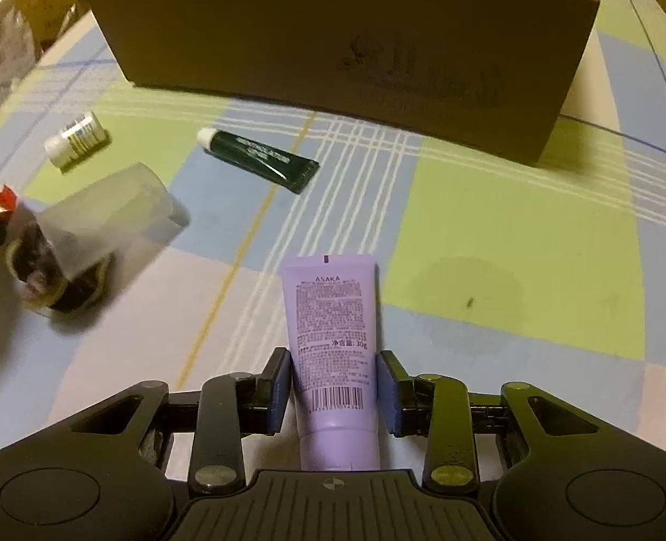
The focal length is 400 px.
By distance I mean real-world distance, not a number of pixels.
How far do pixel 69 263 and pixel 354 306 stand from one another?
142 millimetres

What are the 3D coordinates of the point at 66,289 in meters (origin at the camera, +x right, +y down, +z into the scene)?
(-0.145, 0.011, 0.184)

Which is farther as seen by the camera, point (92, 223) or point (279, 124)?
point (279, 124)

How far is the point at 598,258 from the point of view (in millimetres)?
189

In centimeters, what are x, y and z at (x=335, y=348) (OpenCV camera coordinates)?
(0.1, 2.7, 13.9)

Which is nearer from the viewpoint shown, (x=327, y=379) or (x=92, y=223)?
(x=327, y=379)

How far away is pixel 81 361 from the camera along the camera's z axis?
7.27 inches

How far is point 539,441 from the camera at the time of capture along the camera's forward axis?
63 mm

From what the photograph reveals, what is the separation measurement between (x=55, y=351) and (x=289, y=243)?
0.498 feet

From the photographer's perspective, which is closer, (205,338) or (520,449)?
(520,449)

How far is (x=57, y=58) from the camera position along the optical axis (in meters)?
0.362

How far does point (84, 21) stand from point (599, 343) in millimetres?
657

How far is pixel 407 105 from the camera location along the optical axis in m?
0.223

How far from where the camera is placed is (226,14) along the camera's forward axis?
7.98 inches

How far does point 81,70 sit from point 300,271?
0.377 metres

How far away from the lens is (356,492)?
5.5 centimetres

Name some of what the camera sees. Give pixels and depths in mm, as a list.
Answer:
- matt brown cardboard box [334, 47]: 203 mm
- smooth lavender plastic tube [334, 348]: 139 mm

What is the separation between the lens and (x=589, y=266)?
18.8 centimetres
